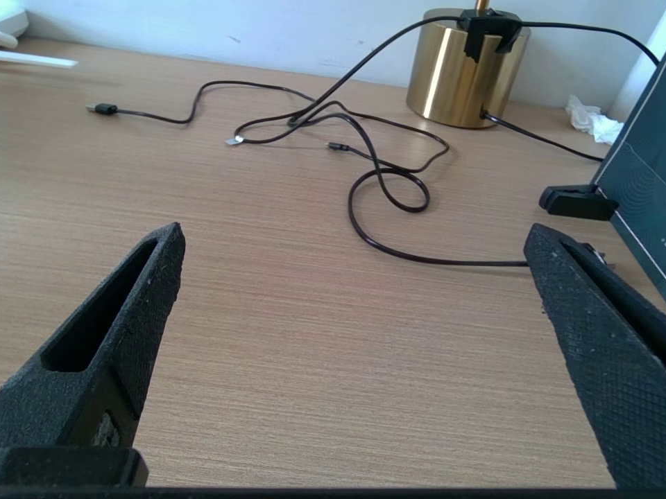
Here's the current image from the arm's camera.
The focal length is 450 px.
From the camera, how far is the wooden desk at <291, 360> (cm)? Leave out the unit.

24.9

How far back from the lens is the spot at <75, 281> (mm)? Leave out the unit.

273

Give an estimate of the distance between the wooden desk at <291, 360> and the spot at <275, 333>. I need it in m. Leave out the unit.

0.022

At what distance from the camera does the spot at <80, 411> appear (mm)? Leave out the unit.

64

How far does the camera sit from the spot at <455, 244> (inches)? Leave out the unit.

13.9

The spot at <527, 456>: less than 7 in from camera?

Nope.

